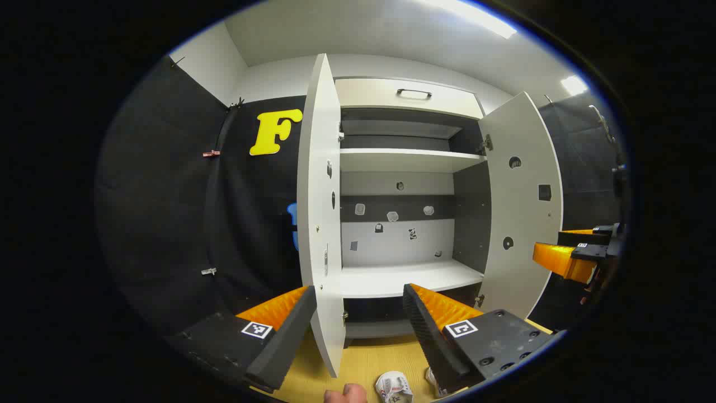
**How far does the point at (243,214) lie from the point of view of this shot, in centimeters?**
~79.5 cm.

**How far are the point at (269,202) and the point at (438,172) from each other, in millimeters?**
~819 mm.

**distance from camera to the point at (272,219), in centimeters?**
~81.9 cm.

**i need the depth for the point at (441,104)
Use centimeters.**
~46.5 cm.

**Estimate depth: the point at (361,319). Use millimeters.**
~527 mm.

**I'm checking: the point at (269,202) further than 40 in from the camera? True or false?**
False.

